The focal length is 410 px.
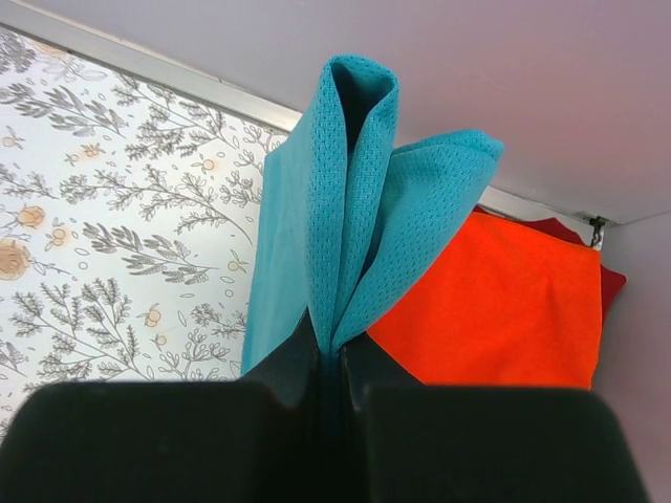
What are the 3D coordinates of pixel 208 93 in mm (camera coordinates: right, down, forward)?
(-113, -144, 362)

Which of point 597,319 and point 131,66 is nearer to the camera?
point 597,319

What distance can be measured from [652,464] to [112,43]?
54.3 centimetres

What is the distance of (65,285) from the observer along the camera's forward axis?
322mm

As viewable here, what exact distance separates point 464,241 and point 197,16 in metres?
0.26

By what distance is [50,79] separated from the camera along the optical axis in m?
0.34

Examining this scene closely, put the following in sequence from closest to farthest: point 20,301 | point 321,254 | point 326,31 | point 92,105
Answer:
point 321,254, point 326,31, point 20,301, point 92,105

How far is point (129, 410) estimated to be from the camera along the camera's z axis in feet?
0.11

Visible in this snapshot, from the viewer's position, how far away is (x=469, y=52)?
0.25 m

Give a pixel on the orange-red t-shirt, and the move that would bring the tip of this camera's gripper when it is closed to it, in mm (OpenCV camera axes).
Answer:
(494, 303), offset (125, 18, 171)

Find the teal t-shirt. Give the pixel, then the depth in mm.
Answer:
(345, 189), 100 mm

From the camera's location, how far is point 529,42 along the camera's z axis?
22.6cm

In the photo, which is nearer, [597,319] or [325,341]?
[325,341]

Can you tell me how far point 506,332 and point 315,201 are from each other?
0.27 m

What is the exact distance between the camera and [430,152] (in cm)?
10.5

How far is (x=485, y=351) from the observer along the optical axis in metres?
0.31

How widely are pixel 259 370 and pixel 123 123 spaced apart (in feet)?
1.11

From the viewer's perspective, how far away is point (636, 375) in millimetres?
327

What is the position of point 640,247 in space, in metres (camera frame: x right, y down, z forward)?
(0.275, -0.008, 0.369)
